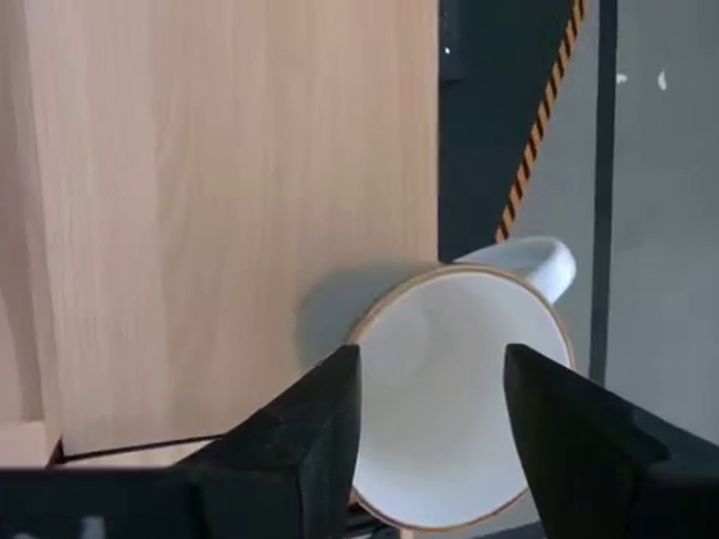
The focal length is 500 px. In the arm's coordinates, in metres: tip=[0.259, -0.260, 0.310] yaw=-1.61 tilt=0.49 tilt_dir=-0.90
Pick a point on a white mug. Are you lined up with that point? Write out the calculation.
White mug: pixel (437, 471)
Going straight down, the gripper lands at: (294, 297)
Gap right in the picture ≈ 0.032 m
Gap up in the picture ≈ -0.056 m
Picture right, in the arm's axes = (cos(yaw), sin(yaw)) = (cos(-1.61), sin(-1.61)) = (-0.039, -0.999)
Picture up, in the arm's axes = (-sin(yaw), cos(yaw)) = (0.999, -0.039)
Move = gap right × picture right + gap up × picture up = 0.032 × (-0.039, -0.999) + (-0.056) × (0.999, -0.039) = (-0.057, -0.030) m
Target = tip + move = (0.259, -0.260) + (-0.057, -0.030) = (0.202, -0.290) m
Length of the move = √((-0.057)² + (-0.030)²) = 0.064 m
Lined up (within 0.02 m)? 0.064 ≥ 0.02, so no
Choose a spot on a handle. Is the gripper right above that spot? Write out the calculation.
Handle: pixel (536, 258)
Going straight down, the gripper lands at: (294, 297)
Gap right in the picture ≈ 0.085 m
Gap up in the picture ≈ 0.021 m
Picture right, in the arm's axes = (cos(yaw), sin(yaw)) = (cos(-1.61), sin(-1.61)) = (-0.039, -0.999)
Picture up, in the arm's axes = (-sin(yaw), cos(yaw)) = (0.999, -0.039)
Move = gap right × picture right + gap up × picture up = 0.085 × (-0.039, -0.999) + 0.021 × (0.999, -0.039) = (0.018, -0.086) m
Target = tip + move = (0.259, -0.260) + (0.018, -0.086) = (0.277, -0.346) m
Length of the move = √(0.018² + (-0.086)²) = 0.088 m
Lined up (within 0.02 m)? 0.088 ≥ 0.02, so no
